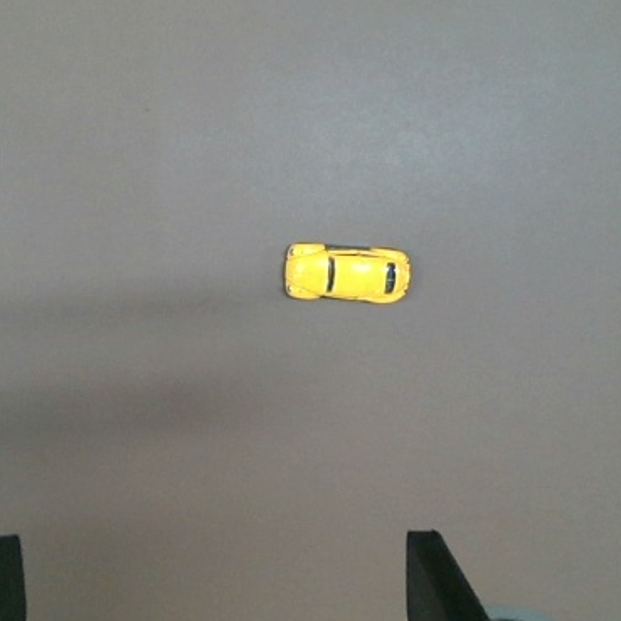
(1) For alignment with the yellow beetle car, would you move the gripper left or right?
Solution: right
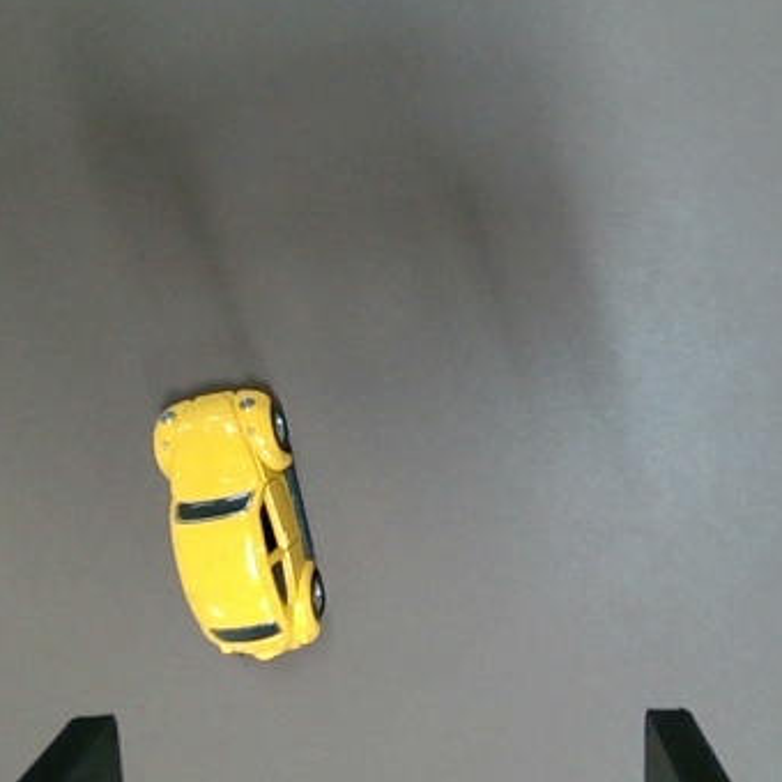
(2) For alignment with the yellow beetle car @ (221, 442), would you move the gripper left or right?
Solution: left
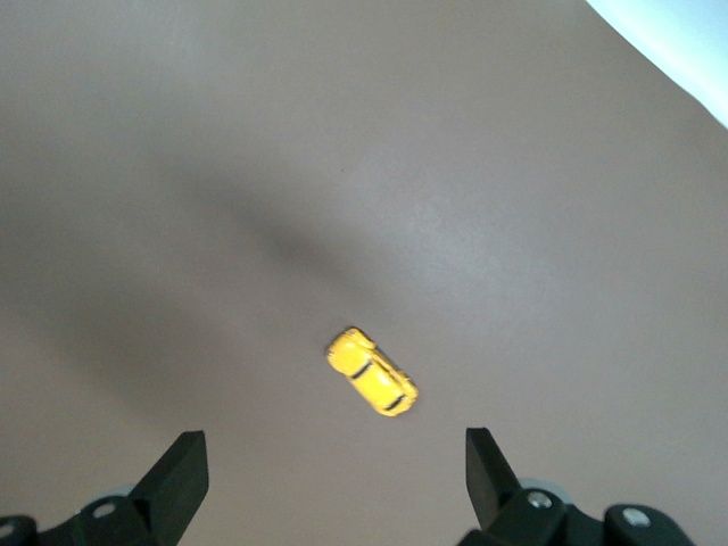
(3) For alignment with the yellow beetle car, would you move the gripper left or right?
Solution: right
